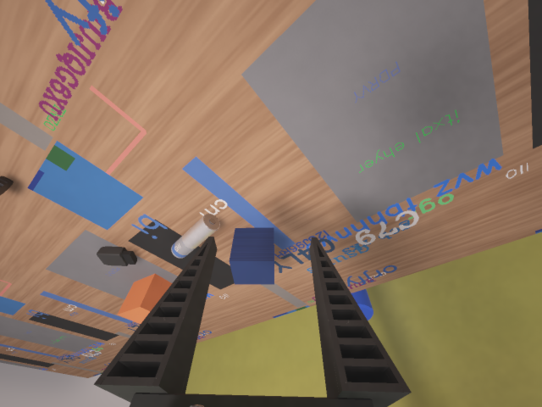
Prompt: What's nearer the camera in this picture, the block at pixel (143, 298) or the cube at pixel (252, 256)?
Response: The cube

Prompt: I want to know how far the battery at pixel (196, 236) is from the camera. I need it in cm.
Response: Roughly 23.4 centimetres

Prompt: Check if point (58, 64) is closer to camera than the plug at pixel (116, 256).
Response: Yep

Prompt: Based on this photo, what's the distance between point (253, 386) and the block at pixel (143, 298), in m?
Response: Roughly 0.544 metres

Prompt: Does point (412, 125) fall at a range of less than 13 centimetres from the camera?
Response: Nope

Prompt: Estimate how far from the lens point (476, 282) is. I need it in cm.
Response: Roughly 46.1 centimetres

